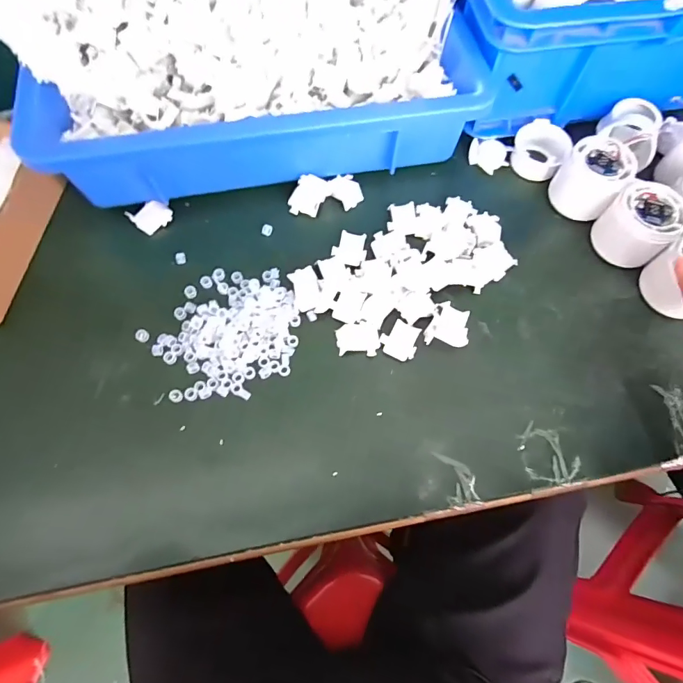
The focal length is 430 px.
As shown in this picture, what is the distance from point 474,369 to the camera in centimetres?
34.6

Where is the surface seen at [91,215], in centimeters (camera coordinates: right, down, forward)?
(-22.8, -11.6, 40.6)

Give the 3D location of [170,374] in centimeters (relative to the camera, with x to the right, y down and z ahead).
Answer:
(-13.4, 2.6, 34.6)

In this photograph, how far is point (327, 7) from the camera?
1.294 feet

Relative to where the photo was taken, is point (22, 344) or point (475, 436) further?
point (22, 344)

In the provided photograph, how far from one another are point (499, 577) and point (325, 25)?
56.1 centimetres

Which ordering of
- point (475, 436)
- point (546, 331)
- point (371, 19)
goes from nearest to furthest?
point (475, 436)
point (546, 331)
point (371, 19)

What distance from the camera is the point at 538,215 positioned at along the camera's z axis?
0.40m

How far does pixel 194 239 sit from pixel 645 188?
39.6 cm

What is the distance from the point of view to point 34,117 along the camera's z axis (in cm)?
34.2

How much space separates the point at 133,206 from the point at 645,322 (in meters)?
0.47

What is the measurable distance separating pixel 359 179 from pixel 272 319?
0.17m

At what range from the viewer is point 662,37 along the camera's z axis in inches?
13.51

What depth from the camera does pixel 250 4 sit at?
1.232 ft

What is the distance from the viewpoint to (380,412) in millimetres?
334

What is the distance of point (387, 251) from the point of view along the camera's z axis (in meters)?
0.38

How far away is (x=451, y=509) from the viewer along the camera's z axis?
12.02 inches

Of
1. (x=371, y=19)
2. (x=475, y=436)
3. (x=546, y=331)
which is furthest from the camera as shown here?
(x=371, y=19)

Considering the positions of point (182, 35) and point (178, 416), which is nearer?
point (178, 416)

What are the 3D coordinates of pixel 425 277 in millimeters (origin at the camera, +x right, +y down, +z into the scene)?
(73, -54, 363)

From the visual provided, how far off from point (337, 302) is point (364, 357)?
0.171 ft

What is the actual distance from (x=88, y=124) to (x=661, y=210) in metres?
0.48

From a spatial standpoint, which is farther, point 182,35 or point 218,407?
point 182,35
